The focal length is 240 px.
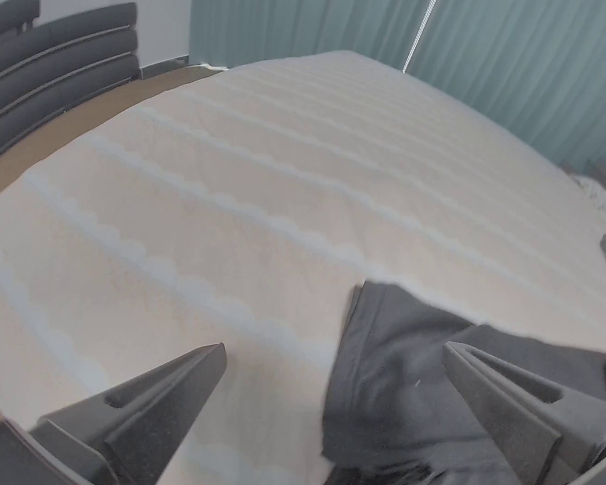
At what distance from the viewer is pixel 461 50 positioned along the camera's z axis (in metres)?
0.89

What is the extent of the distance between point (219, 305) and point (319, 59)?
811mm

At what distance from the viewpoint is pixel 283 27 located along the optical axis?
4.069ft

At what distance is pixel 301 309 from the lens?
0.15 m

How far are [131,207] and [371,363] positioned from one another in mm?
214

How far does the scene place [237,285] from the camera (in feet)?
0.51

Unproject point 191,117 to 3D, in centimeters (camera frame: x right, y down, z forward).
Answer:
(-14.9, -16.1, 27.4)

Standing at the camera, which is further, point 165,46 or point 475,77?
point 165,46

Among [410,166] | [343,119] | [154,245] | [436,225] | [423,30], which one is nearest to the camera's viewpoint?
[154,245]

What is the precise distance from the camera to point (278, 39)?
1.31 meters

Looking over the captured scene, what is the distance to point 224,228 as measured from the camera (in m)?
0.18

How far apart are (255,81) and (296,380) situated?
1.573 ft

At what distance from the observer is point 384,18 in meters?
0.95

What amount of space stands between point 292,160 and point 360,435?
251 mm

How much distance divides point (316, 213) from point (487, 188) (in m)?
0.34

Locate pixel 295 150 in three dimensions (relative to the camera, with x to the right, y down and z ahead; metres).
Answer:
(-0.010, -0.108, 0.271)

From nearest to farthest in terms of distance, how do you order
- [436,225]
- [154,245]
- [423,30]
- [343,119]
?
[154,245] < [436,225] < [343,119] < [423,30]

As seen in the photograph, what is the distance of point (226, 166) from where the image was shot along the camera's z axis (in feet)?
0.75

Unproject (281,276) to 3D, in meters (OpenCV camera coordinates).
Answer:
(-0.016, 0.024, 0.166)

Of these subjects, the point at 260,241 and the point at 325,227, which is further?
the point at 325,227

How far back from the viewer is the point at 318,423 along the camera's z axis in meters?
0.11

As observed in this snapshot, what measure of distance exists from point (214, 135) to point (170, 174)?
3.33 inches
